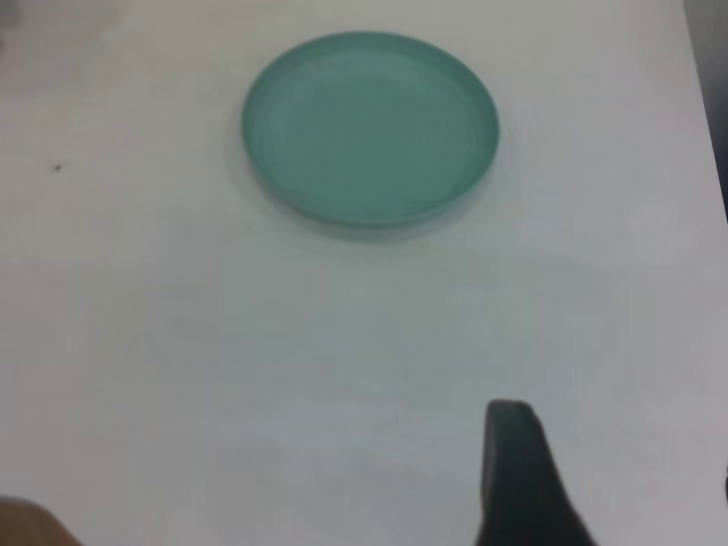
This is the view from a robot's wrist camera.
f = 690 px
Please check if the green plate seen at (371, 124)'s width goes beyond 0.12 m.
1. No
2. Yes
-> 2. Yes
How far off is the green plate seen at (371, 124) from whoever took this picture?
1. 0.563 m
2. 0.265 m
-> 1. 0.563 m
